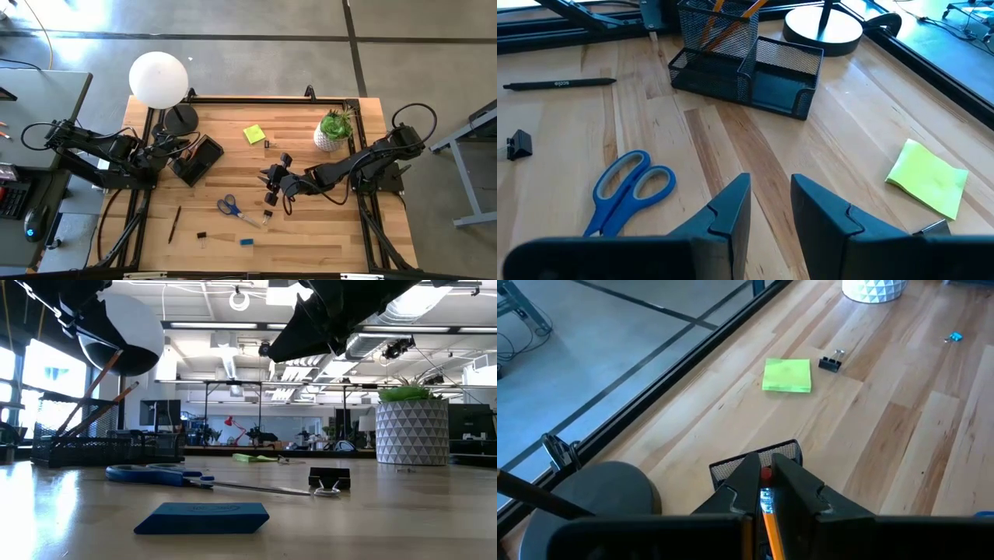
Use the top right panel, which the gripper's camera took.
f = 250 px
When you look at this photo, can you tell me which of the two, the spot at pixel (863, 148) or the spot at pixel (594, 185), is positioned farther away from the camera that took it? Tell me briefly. Probably the spot at pixel (863, 148).
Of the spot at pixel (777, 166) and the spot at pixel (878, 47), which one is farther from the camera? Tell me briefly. The spot at pixel (878, 47) sits farther back.
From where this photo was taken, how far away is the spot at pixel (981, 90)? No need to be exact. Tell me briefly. 77in from the camera.
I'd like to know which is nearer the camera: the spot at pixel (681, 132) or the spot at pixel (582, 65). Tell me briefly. It looks like the spot at pixel (681, 132) is nearer.
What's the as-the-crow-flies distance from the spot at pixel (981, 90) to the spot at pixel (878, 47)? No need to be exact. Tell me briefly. Somewhere around 84in.
